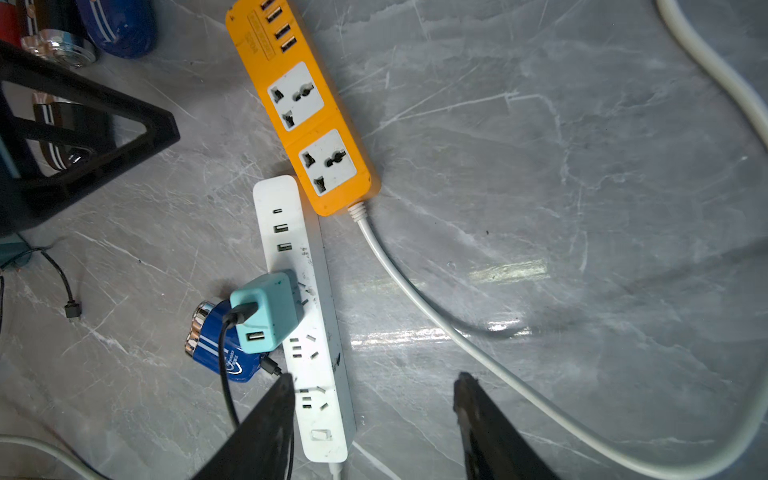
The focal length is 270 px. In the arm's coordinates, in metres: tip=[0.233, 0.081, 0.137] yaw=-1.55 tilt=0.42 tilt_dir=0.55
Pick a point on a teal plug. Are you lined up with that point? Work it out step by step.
Teal plug: pixel (273, 322)
Spot straight below the gripper: (411, 286)
Error right in the picture ≈ -0.082 m
Error up in the picture ≈ -0.010 m
Picture right, in the arm's axes = (cos(yaw), sin(yaw)) = (cos(-1.55), sin(-1.55)) = (0.021, -1.000)
Picture up, in the arm's axes = (-sin(yaw), cos(yaw)) = (1.000, 0.021)
Move = error right × picture right + error up × picture up = -0.082 × (0.021, -1.000) + (-0.010) × (1.000, 0.021) = (-0.012, 0.082) m
New position = tip + move = (0.233, 0.081) + (-0.012, 0.082) = (0.221, 0.163) m
Distance to move = √((-0.012)² + 0.082²) = 0.083 m
Lined up (within 0.02 m)? 0.083 ≥ 0.02, so no
